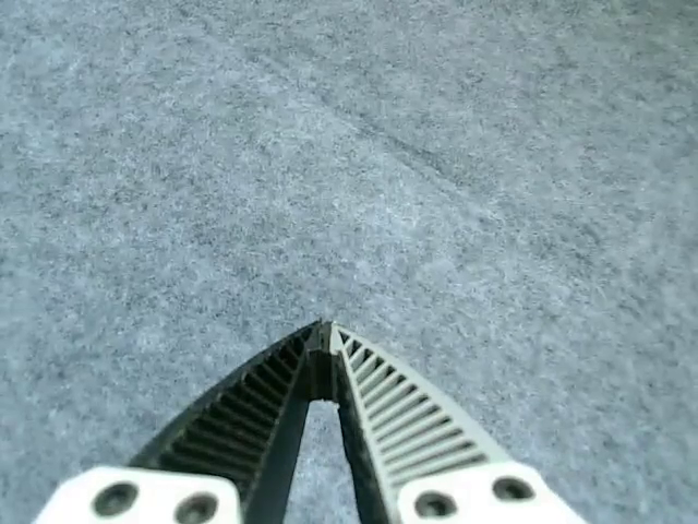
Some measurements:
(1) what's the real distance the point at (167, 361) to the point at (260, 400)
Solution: 66 millimeters.
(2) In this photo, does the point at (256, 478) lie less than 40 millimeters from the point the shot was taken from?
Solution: No.
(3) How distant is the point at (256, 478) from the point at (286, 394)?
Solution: 23 millimeters.
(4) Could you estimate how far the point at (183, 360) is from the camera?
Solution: 153 millimeters.
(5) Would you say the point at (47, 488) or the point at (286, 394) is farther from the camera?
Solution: The point at (47, 488).
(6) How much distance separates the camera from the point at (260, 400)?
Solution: 98 millimeters.
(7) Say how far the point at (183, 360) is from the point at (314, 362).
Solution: 55 millimeters.
